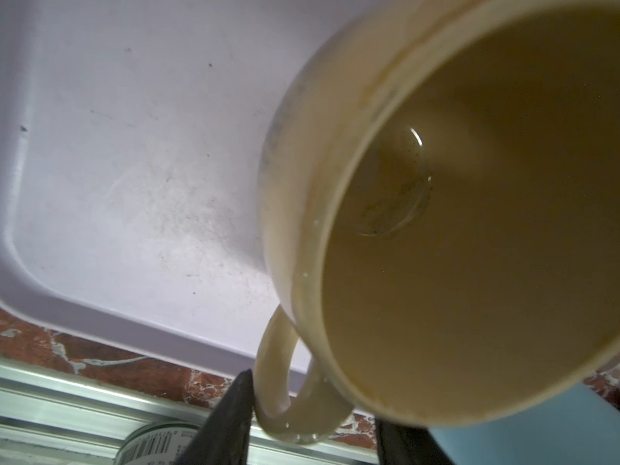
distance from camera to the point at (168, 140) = 11.5 cm
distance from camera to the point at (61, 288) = 13.1 cm
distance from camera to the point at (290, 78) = 11.3 cm
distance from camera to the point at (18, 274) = 12.4 cm
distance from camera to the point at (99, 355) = 15.2 cm
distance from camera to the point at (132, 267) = 13.2 cm
